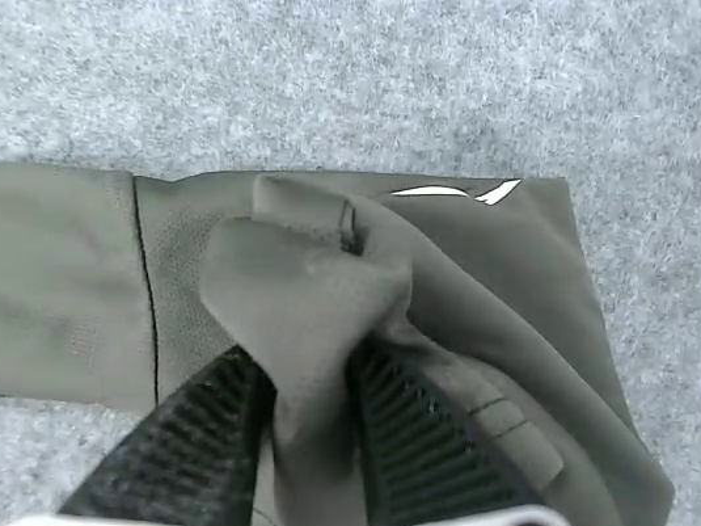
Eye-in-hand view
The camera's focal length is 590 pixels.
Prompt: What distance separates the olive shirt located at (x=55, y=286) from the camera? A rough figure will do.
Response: 18 cm.

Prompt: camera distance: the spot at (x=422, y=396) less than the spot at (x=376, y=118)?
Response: yes

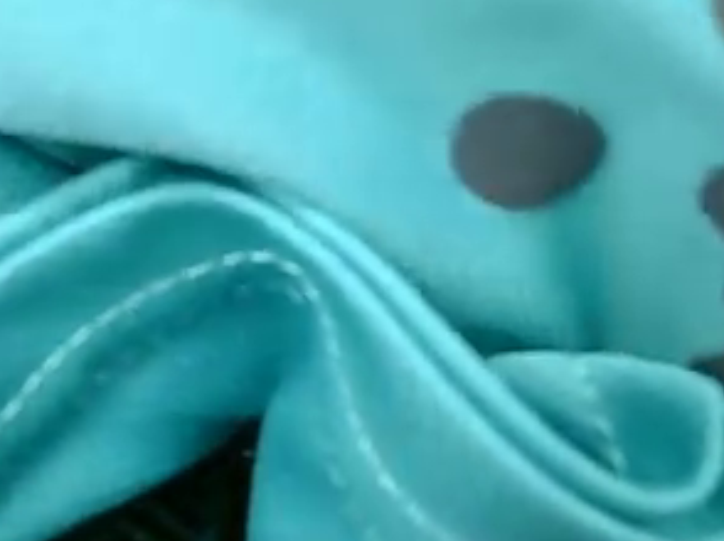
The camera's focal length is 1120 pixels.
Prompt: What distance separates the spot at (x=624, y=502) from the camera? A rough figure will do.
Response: 9 cm.

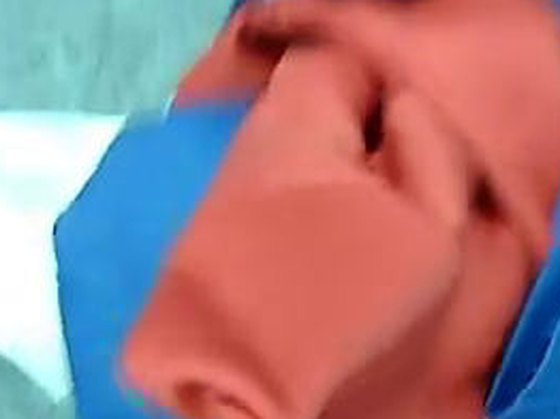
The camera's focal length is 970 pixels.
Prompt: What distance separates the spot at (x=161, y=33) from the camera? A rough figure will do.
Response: 30 cm.

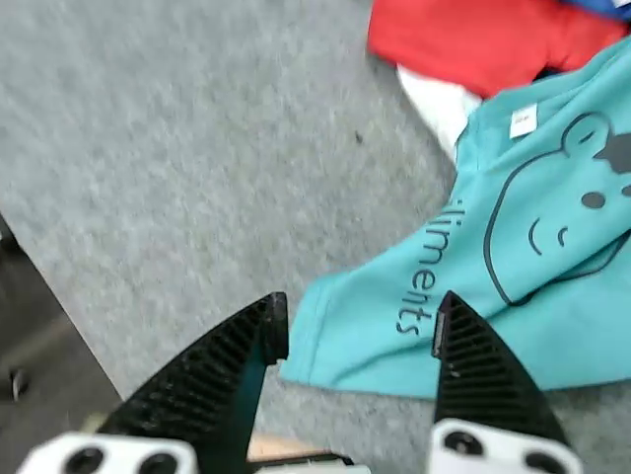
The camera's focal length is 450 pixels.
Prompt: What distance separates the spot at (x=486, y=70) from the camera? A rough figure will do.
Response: 27 cm.

